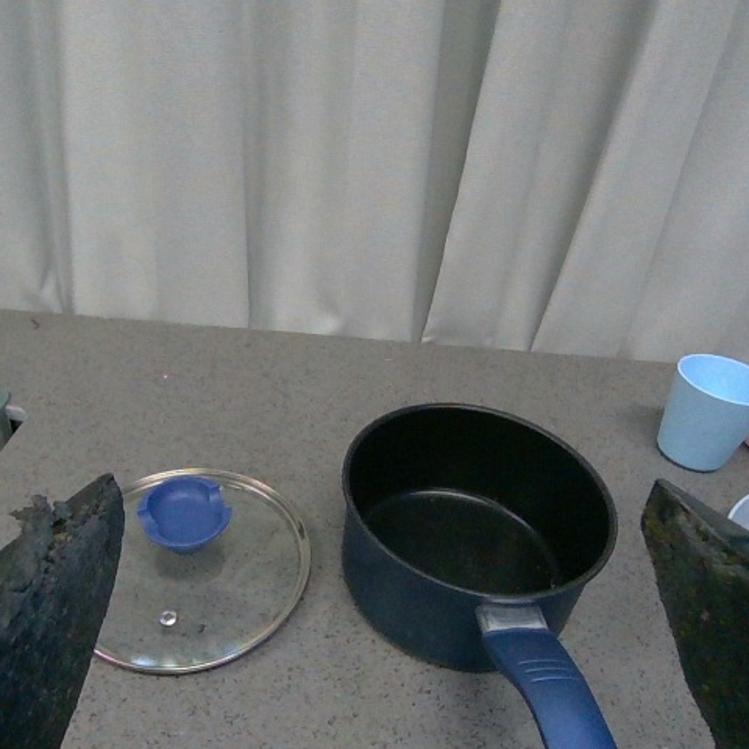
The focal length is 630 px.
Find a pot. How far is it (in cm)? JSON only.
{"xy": [482, 523], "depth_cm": 47.4}
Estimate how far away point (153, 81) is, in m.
0.573
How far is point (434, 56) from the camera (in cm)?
54.3
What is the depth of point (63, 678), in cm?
8.1
